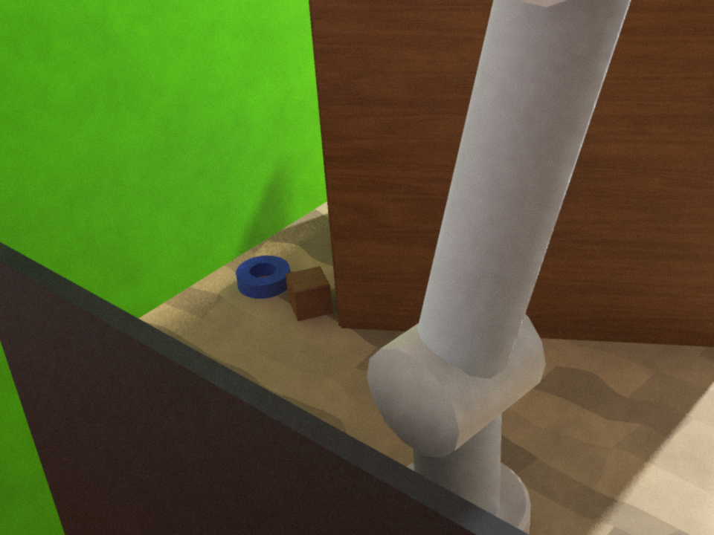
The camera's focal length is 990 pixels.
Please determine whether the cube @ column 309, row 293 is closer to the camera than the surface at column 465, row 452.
no
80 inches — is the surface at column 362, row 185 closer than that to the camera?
yes
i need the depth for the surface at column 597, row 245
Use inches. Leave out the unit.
39.4
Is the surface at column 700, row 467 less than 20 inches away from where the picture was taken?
no
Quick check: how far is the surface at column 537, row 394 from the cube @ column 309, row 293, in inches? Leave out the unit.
11.0
